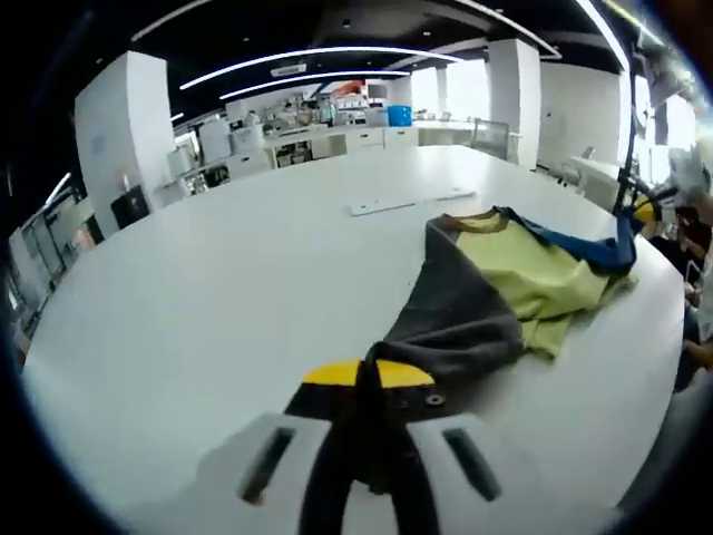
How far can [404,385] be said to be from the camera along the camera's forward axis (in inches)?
3.50

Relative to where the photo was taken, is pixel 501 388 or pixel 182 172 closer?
pixel 501 388

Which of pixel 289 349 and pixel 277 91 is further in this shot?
pixel 277 91

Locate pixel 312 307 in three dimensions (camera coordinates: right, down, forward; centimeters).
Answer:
(-5.9, 4.7, 25.7)

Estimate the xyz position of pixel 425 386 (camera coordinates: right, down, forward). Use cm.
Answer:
(2.5, 5.0, 8.7)

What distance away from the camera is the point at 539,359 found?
167 mm

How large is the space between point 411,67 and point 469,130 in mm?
4686

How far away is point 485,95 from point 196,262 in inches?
227.93

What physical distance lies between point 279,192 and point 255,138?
5.178 feet

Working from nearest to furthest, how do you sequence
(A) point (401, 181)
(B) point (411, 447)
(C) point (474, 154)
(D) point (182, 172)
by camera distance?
(B) point (411, 447) < (A) point (401, 181) < (C) point (474, 154) < (D) point (182, 172)

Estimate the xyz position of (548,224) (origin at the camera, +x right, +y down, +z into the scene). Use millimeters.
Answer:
(366, -81, 365)

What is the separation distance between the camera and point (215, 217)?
20.59 inches

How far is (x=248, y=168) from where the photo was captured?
70.29 inches

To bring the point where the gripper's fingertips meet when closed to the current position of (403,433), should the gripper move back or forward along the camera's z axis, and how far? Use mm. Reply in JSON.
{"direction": "back", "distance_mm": 64}

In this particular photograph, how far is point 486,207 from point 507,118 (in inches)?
172.01

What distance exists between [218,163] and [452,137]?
287.1cm

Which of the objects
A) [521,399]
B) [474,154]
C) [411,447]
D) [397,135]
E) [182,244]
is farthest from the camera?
[397,135]

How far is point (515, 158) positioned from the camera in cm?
309.6

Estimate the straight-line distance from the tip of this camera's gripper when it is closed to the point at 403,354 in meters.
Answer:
0.024

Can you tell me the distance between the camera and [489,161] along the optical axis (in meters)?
0.785

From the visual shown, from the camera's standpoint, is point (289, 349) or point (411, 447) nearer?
point (411, 447)

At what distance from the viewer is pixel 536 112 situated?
9.169 feet

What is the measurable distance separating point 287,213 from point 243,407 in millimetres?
393

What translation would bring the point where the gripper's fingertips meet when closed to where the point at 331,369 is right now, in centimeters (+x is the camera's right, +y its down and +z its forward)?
(-1.4, -0.1, -2.0)

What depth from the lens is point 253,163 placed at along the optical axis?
178.5 centimetres

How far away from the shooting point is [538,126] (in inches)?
117.06

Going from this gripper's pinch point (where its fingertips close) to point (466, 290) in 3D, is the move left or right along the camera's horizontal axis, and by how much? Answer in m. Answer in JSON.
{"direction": "right", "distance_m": 0.100}
